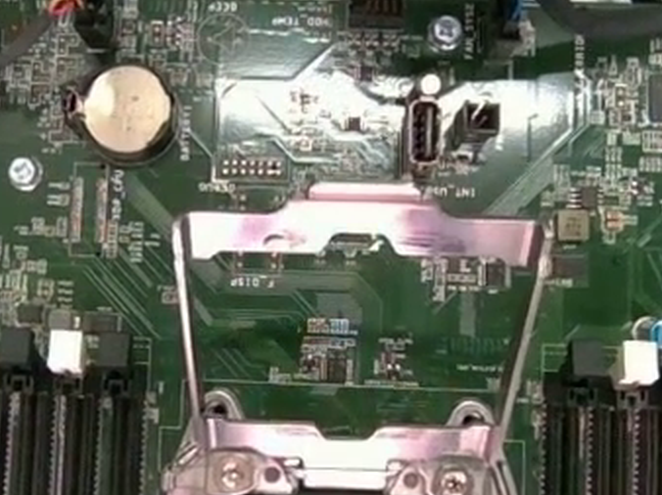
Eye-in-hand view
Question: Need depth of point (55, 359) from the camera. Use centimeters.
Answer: About 15.1 centimeters.

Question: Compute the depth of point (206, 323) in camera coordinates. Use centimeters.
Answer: 17.1 centimeters, roughly.

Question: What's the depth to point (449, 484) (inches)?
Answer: Point (449, 484) sits about 6.4 inches away.

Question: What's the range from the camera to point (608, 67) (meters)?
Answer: About 0.182 meters from the camera.

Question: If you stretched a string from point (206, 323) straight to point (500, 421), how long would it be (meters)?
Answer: Close to 0.068 meters.

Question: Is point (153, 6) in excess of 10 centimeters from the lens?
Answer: Yes.

